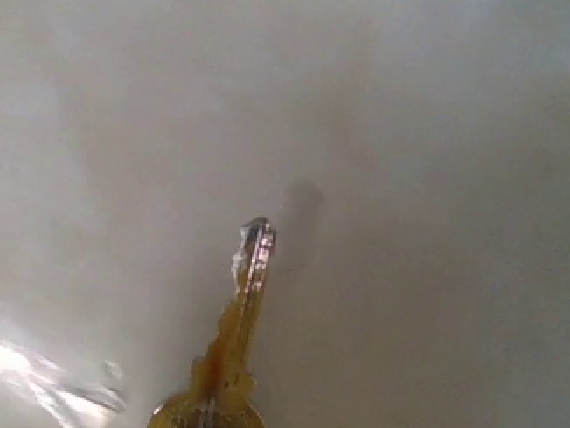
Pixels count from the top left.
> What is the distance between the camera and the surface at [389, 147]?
Approximately 9.3cm.
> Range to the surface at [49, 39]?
Approximately 9.3cm.
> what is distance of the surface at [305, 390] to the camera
Approximately 9.8cm.
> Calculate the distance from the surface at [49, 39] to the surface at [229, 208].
Approximately 3.4cm.
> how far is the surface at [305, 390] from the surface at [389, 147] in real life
Approximately 3.6cm.
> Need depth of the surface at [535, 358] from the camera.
Approximately 9.6cm.
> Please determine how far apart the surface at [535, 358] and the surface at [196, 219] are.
Approximately 4.9cm.
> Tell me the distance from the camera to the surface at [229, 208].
Approximately 9.5cm.
